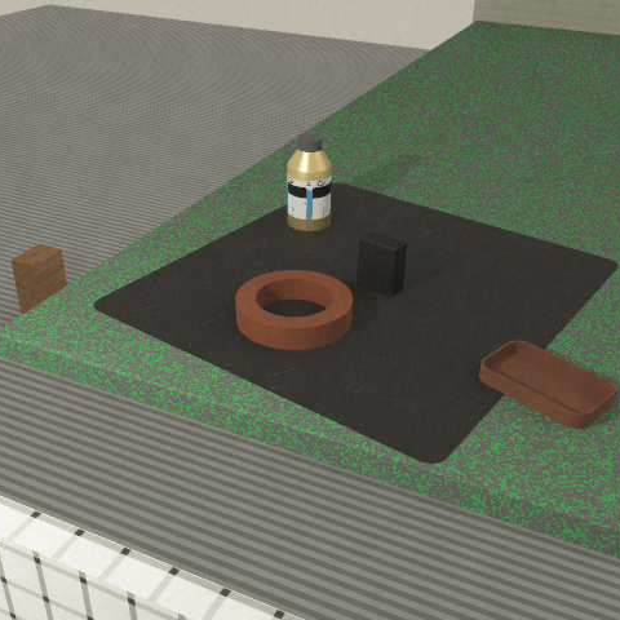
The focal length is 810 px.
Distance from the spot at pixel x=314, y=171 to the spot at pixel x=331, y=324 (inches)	10.1
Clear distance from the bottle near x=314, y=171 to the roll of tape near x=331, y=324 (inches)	5.8
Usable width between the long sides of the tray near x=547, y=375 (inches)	2.4
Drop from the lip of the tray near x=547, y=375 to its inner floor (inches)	0.5
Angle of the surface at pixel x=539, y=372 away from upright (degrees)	90
